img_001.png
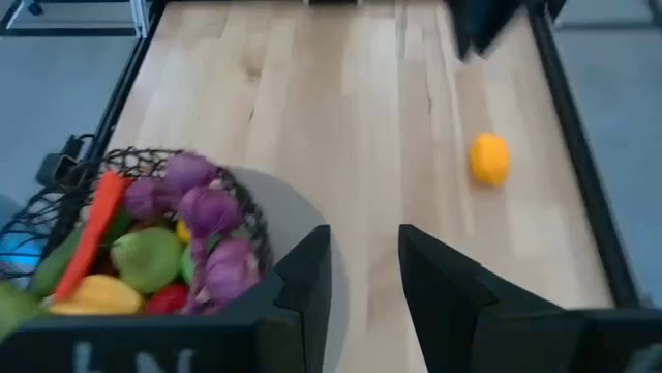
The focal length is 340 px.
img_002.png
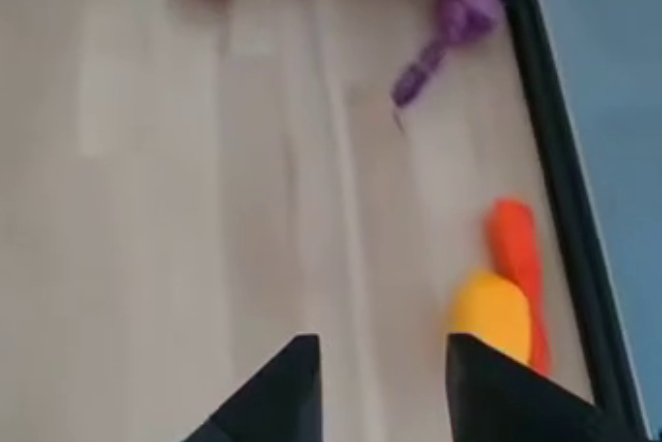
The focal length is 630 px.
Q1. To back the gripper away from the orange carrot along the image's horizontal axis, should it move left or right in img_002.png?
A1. Left.

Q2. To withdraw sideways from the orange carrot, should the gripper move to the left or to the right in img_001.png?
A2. Right.

